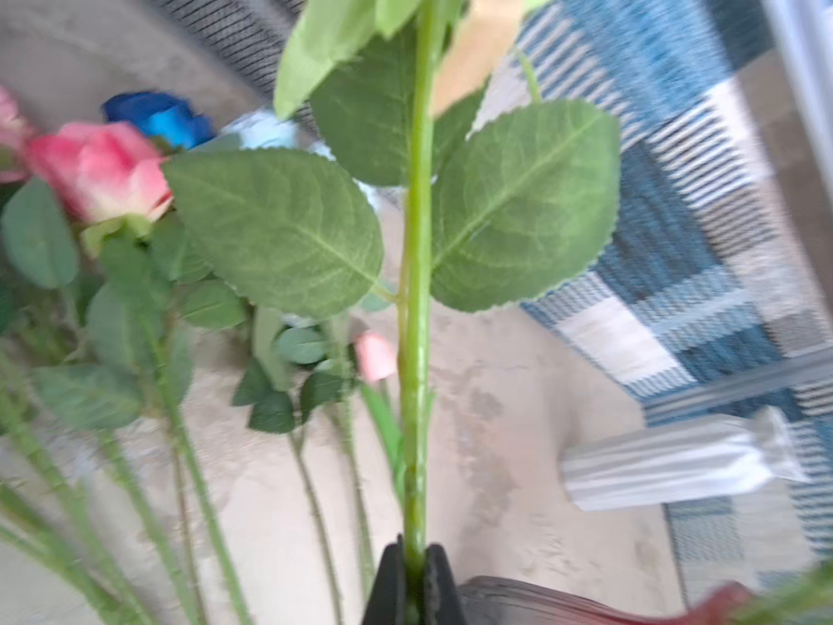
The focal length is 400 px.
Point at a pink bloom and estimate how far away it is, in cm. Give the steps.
Location: (97, 163)
Edges: (96, 125), (100, 222)
Apparent size = √((100 − 96)² + (222 − 125)²) = 97 px
Actual size ≈ 5.6 cm
Distance = focal length × actual size ÷ apparent size = 400 × 5.6 ÷ 97 = 23.1 cm
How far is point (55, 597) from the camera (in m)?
0.198
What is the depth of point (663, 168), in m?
0.466
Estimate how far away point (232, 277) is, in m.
0.084
